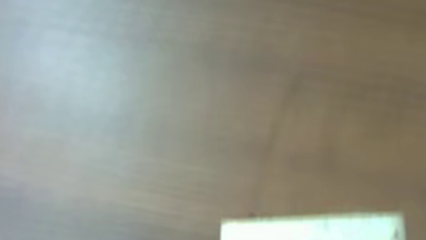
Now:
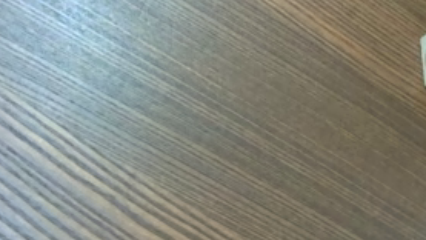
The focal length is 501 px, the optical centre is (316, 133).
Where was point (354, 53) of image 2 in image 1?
[159, 205]
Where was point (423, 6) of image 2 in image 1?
[209, 133]
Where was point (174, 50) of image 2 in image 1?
out of view
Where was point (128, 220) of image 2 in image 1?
out of view
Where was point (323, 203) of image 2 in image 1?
out of view
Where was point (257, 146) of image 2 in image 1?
out of view
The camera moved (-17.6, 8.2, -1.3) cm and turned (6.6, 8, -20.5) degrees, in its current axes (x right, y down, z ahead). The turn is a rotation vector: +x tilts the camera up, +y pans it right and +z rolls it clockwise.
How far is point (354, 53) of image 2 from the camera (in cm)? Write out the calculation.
In image 1: (159, 205)
Lens distortion: small
Without the rotation = (159, 205) rotated by (-6.6, -8, 20.5) degrees = (48, 192)
Shift in x = 48 − 354 = -306 px
Pixels from centre = 48 − 316 = -268 px
Depth = (focal length × move right − pixels from centre × move ahead) ÷ shift = (501 × (-17.6) − (-268) × (-1.3)) ÷ (-306) = (-8817.6 − 348.4) ÷ (-306) = -9166 ÷ (-306) = 30.0 cm
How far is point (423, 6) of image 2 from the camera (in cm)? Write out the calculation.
In image 1: (209, 133)
Lens distortion: small
Without the rotation = (209, 133) rotated by (-6.6, -8, 20.5) degrees = (131, 139)
Shift in x = 131 − 423 = -292 px
Pixels from centre = 131 − 316 = -185 px
Depth = (focal length × move right − pixels from centre × move ahead) ÷ shift = (501 × (-17.6) − (-185) × (-1.3)) ÷ (-292) = (-8817.6 − 240.5) ÷ (-292) = -9058.1 ÷ (-292) = 31.0 cm
